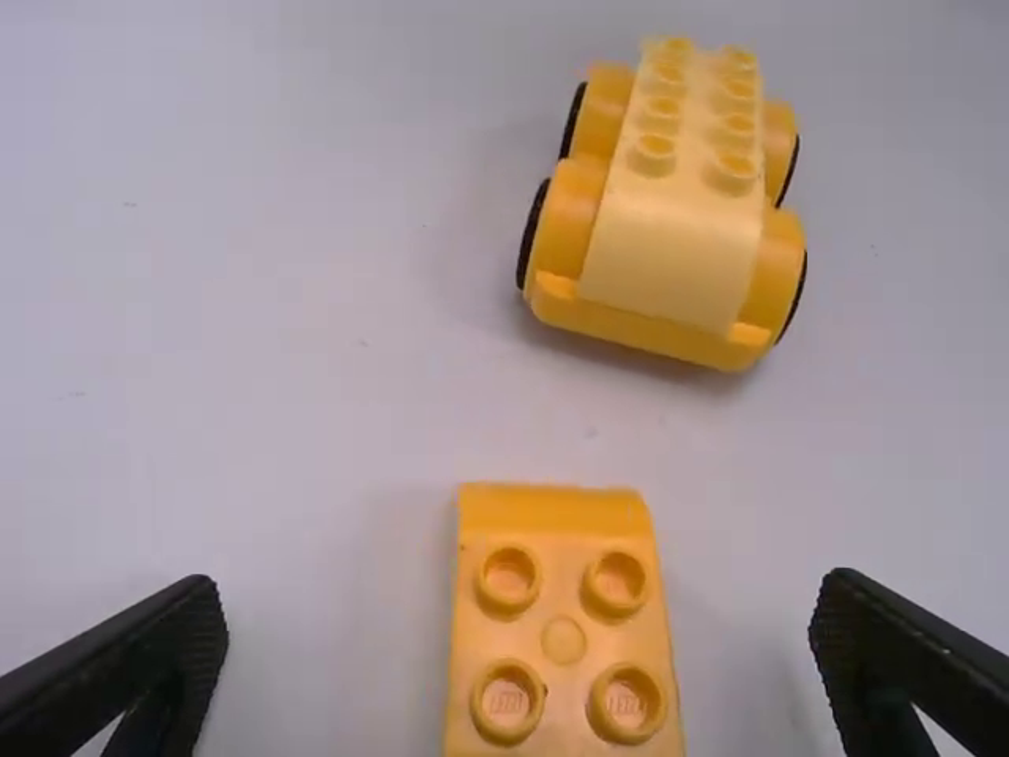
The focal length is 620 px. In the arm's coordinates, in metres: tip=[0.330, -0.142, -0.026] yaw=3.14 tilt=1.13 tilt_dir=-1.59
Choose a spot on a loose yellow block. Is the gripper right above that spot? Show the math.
Loose yellow block: pixel (562, 686)
Going straight down, the gripper lands at: (521, 607)
Error right in the image: about 0.005 m
Error up in the image: about -0.013 m
Image right, in the arm's axes = (cos(yaw), sin(yaw)) = (cos(3.14), sin(3.14)) = (-1.000, 0.002)
Image up, in the arm's axes = (-sin(yaw), cos(yaw)) = (-0.002, -1.000)
Move = error right * image right + error up * image up = 0.005 * (-1.000, 0.002) + (-0.013) * (-0.002, -1.000) = (-0.005, 0.013) m
Target = tip + move = (0.330, -0.142) + (-0.005, 0.013) = (0.325, -0.129) m
Distance to move = sqrt((-0.005)^2 + 0.013^2) = 0.014 m
Lined up (within 0.02 m)? 0.014 < 0.02, so yes
